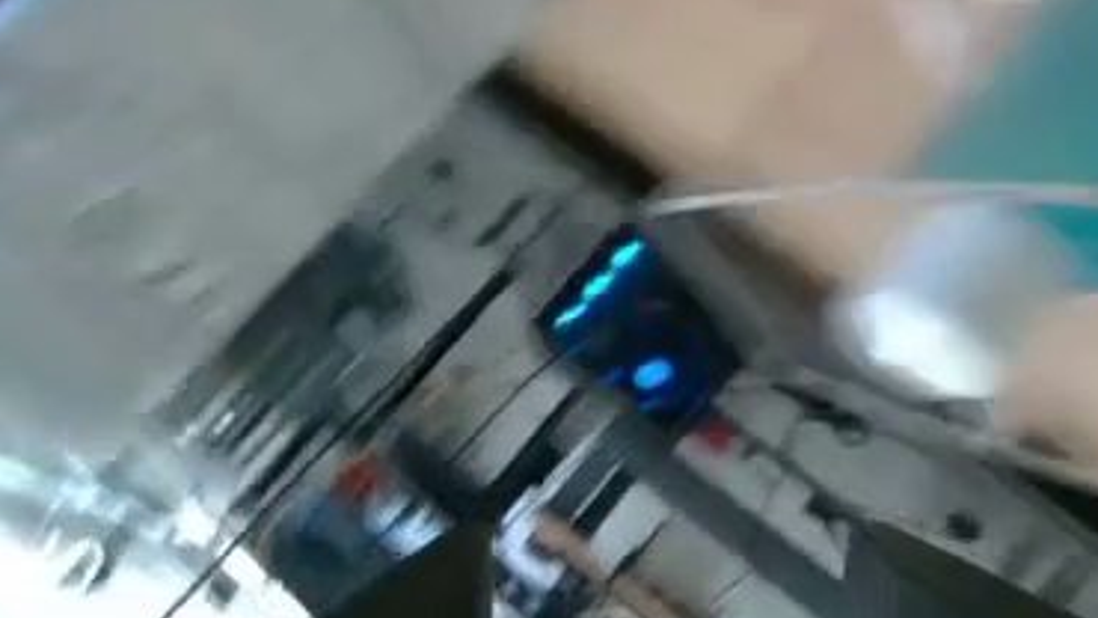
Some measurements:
The white cap appears at a camera distance of 125 mm.
In real life, the white cap is about 29 mm long.
The true width of the white cap is 21 mm.
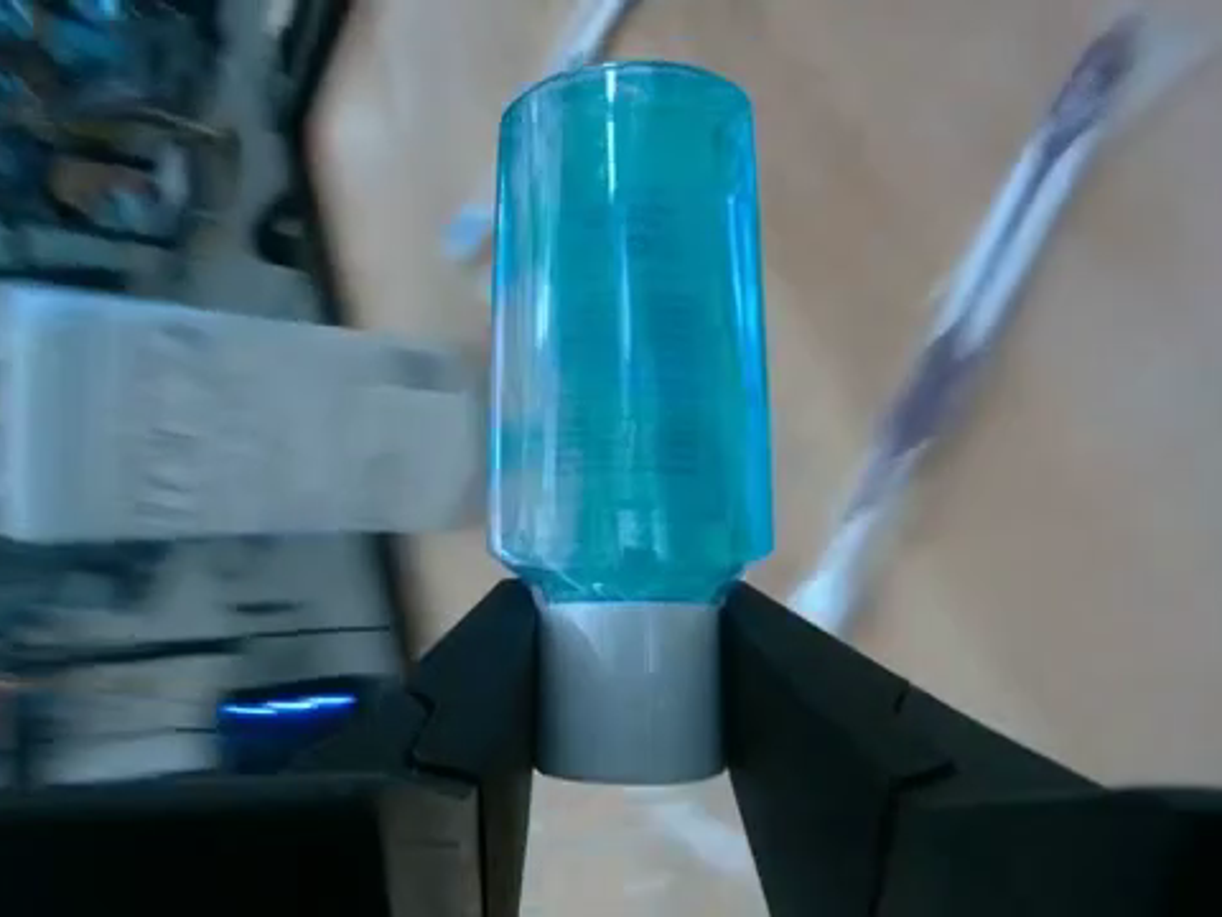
The teal-blue tube appears at a camera distance of 96 mm.
In real life, the teal-blue tube is about 68 mm long.
The true width of the teal-blue tube is 34 mm.
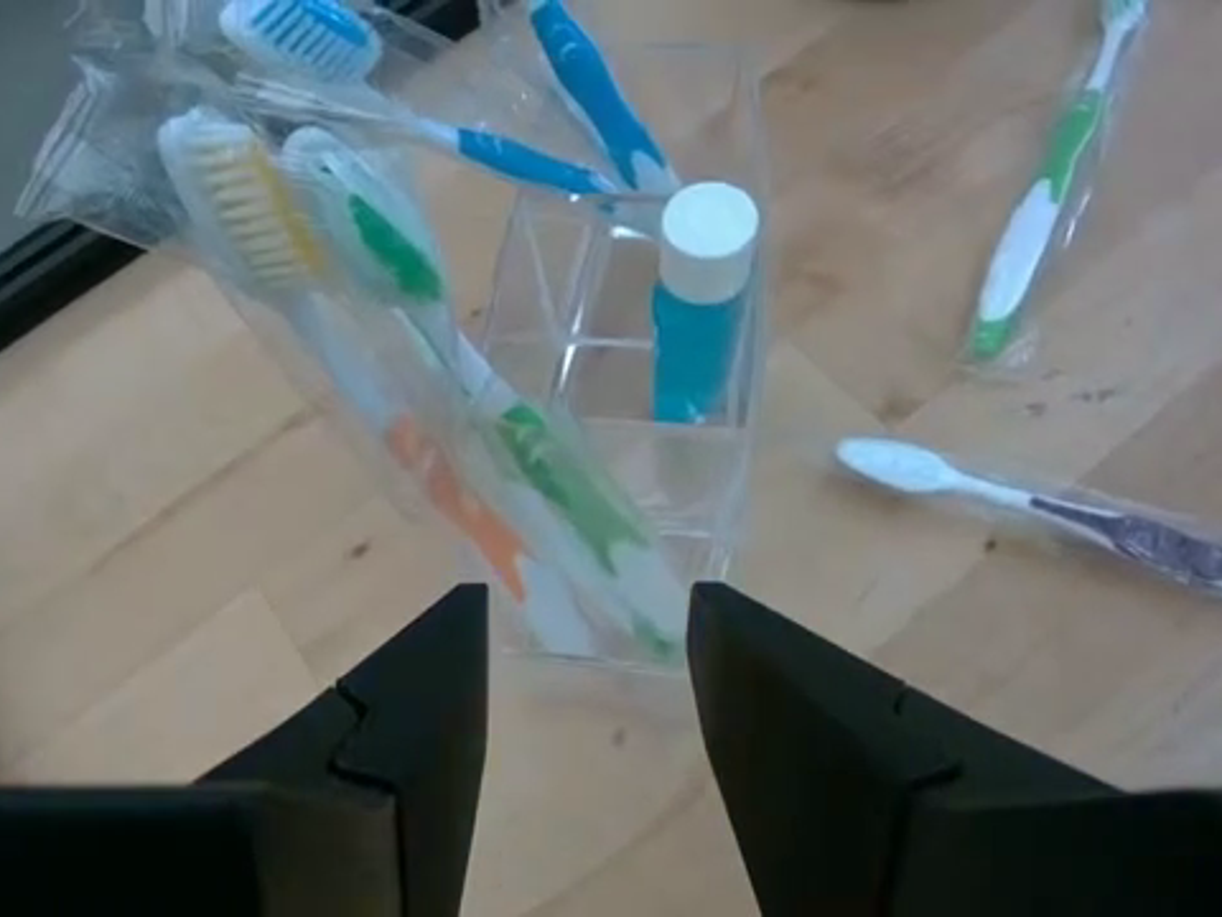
The white cap appears at a camera distance of 195 mm.
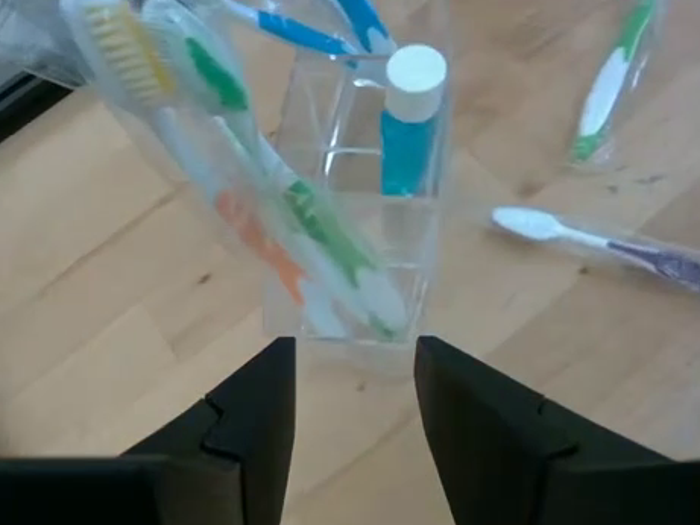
The toothbrush at (532, 223) appears at a camera distance of 241 mm.
